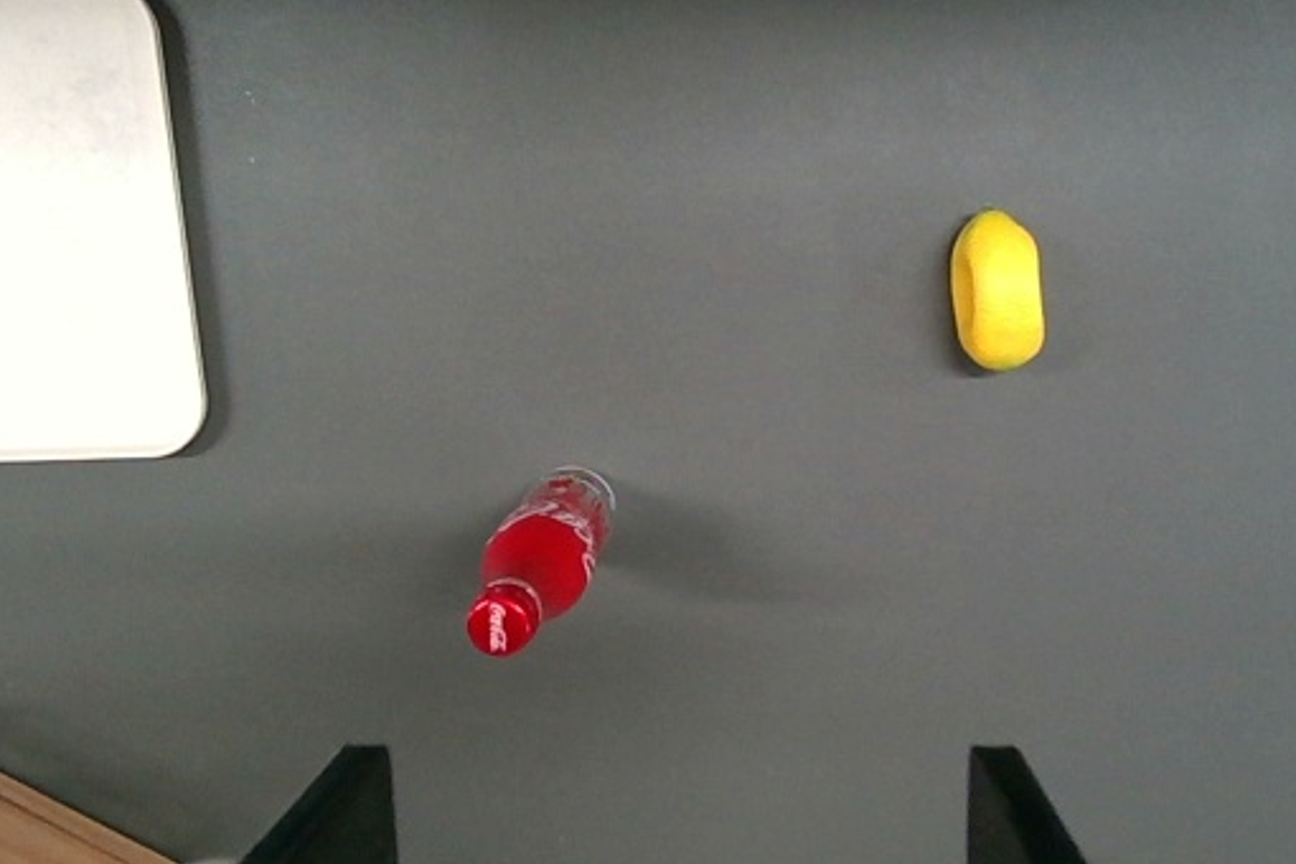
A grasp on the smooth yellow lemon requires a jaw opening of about 51 mm.
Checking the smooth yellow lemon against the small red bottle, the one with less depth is the small red bottle.
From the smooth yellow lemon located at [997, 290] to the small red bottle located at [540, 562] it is 270 mm.
